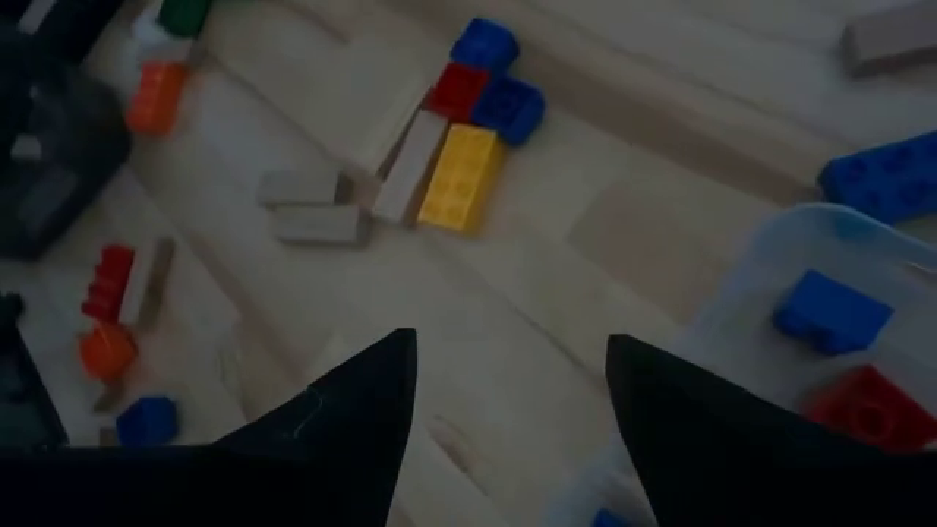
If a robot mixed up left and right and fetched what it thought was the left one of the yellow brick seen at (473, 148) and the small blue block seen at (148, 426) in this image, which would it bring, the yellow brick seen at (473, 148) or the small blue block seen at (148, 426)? the yellow brick
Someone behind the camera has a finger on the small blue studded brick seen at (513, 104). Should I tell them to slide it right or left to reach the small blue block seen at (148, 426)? left
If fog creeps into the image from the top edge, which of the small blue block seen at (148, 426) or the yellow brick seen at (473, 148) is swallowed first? the yellow brick
